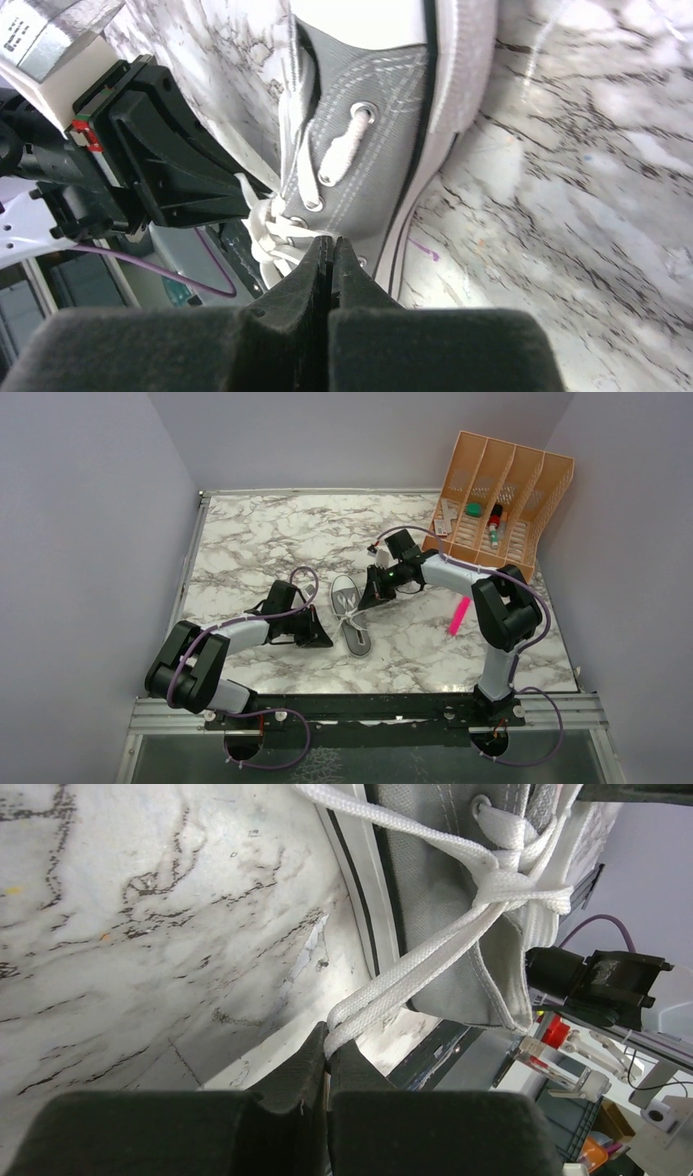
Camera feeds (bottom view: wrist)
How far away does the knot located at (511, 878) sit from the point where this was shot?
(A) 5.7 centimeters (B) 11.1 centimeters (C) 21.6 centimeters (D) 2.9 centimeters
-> B
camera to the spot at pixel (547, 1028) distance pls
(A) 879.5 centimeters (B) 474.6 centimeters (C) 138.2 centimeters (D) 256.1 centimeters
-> C
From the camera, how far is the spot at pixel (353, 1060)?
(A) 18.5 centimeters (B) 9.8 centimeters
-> B
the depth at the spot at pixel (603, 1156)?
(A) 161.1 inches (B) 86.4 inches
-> B
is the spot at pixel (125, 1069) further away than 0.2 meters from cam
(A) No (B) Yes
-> A
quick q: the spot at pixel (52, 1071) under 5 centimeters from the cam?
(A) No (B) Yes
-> A
